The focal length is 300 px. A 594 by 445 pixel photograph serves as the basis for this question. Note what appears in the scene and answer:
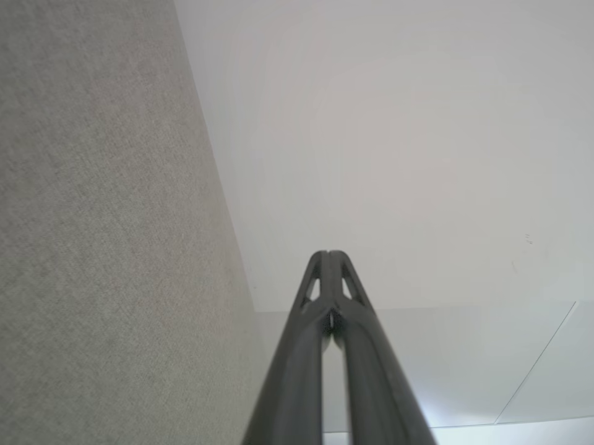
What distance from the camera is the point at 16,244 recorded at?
0.152 meters

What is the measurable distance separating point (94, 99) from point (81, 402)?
7.25 inches

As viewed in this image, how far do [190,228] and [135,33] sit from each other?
6.95 inches

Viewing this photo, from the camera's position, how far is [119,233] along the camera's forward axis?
0.219m

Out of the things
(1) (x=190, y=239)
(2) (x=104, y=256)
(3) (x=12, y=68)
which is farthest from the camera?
(1) (x=190, y=239)

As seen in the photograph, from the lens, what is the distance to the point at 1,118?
0.145m

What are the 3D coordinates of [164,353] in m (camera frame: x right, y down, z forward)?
(-0.110, 0.111, 0.271)

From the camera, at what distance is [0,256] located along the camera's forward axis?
0.145 meters

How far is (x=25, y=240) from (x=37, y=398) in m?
0.080

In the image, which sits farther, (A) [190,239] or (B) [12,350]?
(A) [190,239]

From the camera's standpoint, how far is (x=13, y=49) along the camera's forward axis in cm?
15.0

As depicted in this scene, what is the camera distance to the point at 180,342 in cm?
29.8

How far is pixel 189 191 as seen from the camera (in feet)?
1.061

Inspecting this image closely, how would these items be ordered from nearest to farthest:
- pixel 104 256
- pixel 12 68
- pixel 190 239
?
pixel 12 68, pixel 104 256, pixel 190 239

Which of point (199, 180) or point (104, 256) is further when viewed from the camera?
point (199, 180)

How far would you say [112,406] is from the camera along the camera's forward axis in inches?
8.33

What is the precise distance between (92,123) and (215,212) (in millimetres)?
207

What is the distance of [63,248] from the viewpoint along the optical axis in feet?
0.579

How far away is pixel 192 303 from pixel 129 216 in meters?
0.126

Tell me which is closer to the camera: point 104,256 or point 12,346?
point 12,346

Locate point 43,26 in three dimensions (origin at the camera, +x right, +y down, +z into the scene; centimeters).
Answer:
(-13.4, -10.4, 16.6)

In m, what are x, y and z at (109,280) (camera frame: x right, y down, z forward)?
(-0.120, 0.037, 0.209)

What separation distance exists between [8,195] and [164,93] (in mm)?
177
